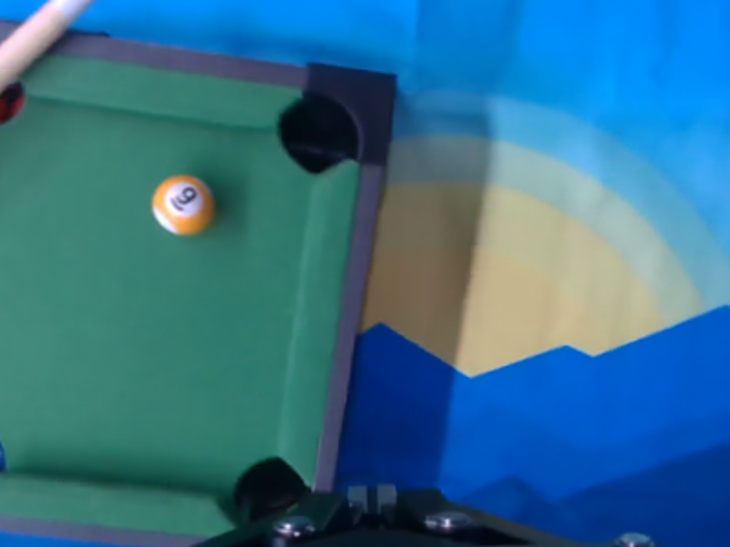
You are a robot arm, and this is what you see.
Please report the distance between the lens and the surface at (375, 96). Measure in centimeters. Roughly 35.1 centimeters.
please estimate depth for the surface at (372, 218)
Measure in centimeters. Close to 36.5 centimeters.
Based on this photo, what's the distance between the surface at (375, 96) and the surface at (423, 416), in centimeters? Approximately 19.1 centimeters.
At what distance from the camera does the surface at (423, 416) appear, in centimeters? 45.9 centimeters.
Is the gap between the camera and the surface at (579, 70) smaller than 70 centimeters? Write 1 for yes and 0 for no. 1
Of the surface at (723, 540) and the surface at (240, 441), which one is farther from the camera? The surface at (723, 540) is the more distant one.
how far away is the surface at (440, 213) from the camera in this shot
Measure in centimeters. The depth is 43.4 centimeters.
